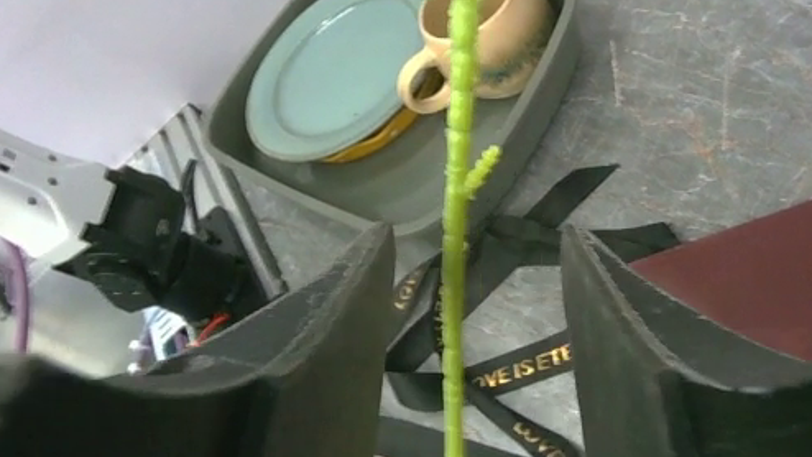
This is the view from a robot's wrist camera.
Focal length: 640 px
[request] Compared with the jaws, is the black ribbon near (513, 240) on the left or the right?
a. left
b. right
[reply] b.
[request] Moving forward 0.27 m along where it's aimed, does the hand stay short of the black ribbon near (513, 240)?
a. No
b. Yes
[reply] a.
